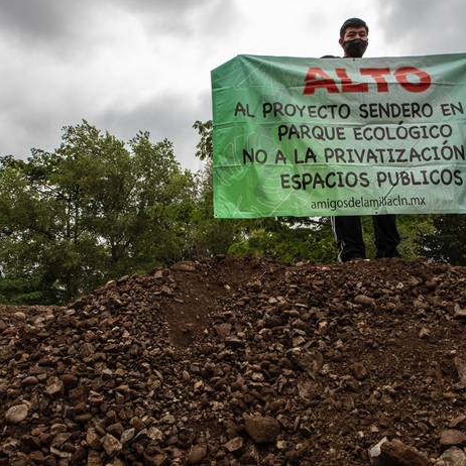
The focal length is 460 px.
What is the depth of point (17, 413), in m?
2.44
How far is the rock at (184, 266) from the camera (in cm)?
400.8
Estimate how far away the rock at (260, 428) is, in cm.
232.6
